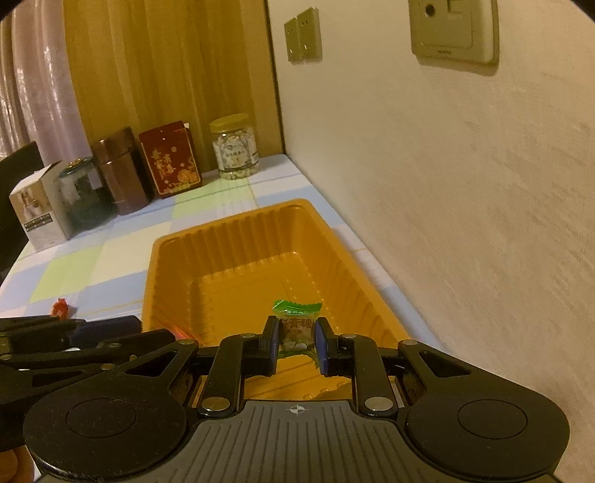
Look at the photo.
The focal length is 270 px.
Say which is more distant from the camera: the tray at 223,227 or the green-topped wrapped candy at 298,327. the tray
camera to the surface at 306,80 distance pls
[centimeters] ~41.3 cm
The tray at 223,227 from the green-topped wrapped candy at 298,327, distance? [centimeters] ~24.9 cm
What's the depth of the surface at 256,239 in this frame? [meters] ~0.364 m
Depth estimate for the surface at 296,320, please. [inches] ~5.1 in
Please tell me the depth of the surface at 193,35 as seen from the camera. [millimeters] ~454 mm
